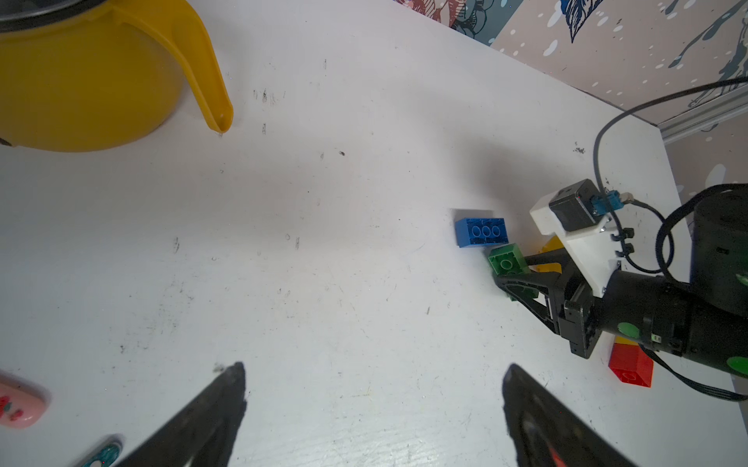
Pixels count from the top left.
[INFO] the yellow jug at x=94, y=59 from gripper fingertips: 22 centimetres
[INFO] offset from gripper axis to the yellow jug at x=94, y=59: 16 centimetres to the left / 10 centimetres up
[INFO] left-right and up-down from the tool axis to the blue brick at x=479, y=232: 13 centimetres to the right / 6 centimetres down
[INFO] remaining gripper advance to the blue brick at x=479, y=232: 22 centimetres
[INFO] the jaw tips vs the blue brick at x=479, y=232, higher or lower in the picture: lower
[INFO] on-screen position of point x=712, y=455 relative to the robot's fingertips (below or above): below
